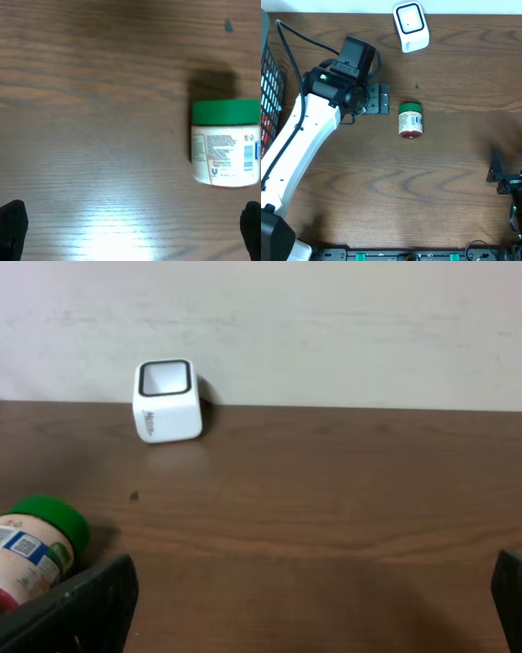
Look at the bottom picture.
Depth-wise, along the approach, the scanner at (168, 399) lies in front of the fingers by 39.0 centimetres.
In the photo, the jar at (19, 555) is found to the left of the gripper.
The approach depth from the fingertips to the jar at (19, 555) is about 11.8 centimetres.
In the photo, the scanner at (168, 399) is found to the left of the gripper.
